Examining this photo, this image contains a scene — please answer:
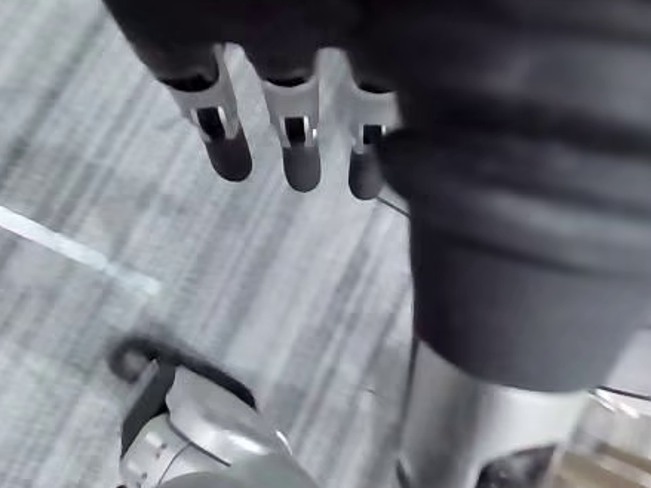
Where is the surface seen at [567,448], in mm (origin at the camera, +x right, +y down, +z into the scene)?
(429, 363, 749)

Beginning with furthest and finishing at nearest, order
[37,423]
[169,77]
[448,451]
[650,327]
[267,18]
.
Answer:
1. [650,327]
2. [37,423]
3. [169,77]
4. [448,451]
5. [267,18]

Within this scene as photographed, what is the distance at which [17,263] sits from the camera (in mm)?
523

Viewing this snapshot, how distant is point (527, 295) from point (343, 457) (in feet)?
2.101

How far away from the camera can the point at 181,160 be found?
0.582 meters

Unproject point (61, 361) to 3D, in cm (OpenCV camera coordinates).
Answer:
(-30.4, 13.6, 52.8)

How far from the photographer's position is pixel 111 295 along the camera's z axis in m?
0.549

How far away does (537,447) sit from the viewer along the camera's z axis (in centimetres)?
8.3

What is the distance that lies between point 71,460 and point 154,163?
0.363 metres

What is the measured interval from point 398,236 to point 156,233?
334 mm

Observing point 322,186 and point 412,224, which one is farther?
point 322,186

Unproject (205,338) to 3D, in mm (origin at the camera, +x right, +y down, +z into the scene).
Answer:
(-153, 122, 576)

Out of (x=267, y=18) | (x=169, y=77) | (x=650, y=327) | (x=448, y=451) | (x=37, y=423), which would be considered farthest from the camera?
(x=650, y=327)

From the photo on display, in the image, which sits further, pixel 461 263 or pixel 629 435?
pixel 629 435

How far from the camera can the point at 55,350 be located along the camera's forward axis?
0.527m

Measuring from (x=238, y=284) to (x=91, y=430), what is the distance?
24.1cm

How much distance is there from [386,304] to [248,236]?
22.5 cm

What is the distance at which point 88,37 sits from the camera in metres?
0.561

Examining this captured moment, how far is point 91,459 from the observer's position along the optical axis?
52.9cm

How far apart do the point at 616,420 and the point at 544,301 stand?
0.961m

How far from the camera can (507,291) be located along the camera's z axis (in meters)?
0.059

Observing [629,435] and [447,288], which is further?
[629,435]

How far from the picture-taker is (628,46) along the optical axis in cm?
4.1
